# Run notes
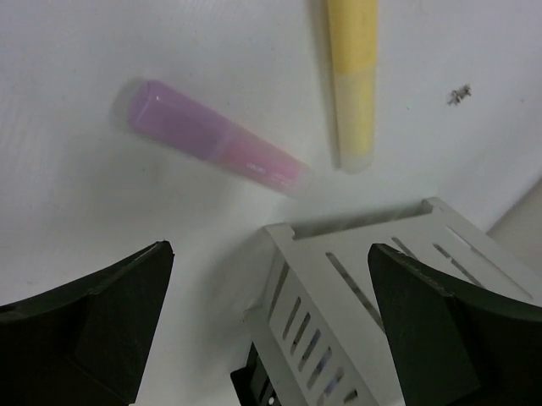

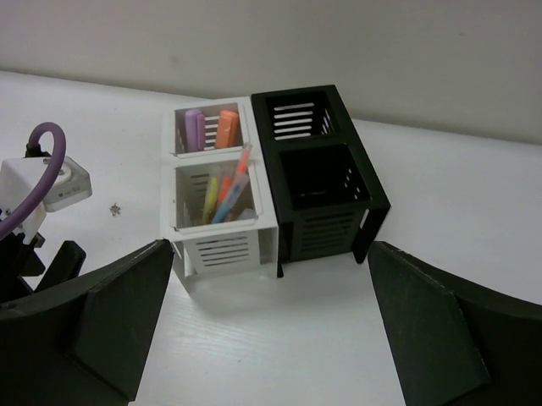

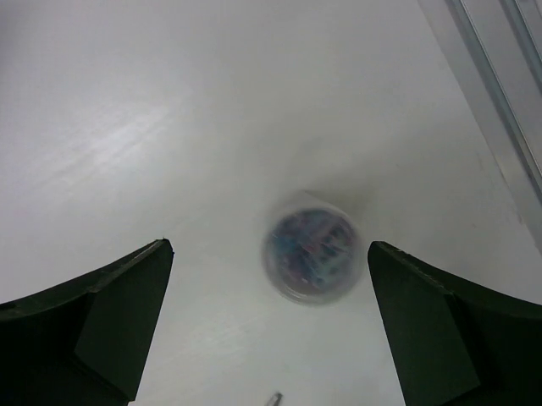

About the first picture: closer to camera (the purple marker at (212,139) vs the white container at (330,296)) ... the purple marker
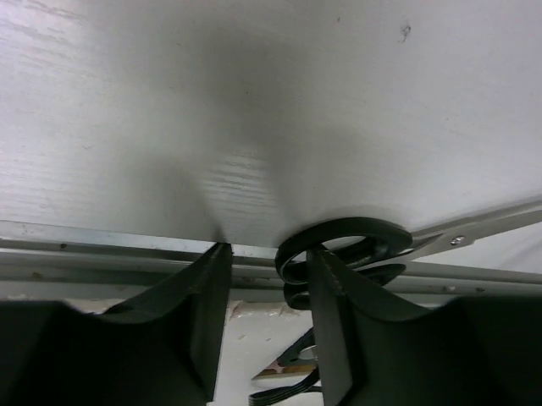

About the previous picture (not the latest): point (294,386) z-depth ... 26.1 cm
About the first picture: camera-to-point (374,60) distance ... 17.0 cm
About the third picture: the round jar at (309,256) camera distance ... 20.3 cm
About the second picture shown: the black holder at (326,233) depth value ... 34.8 cm
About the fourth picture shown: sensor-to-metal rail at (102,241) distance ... 12.4 cm
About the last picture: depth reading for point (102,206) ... 10.4 cm
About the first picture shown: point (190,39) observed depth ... 14.1 cm
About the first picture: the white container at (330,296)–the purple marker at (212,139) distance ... 11.2 cm
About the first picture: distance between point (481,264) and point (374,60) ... 17.9 cm
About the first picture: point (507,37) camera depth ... 22.7 cm
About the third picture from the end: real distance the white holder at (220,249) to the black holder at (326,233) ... 11.1 cm
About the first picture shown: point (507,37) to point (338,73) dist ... 14.9 cm
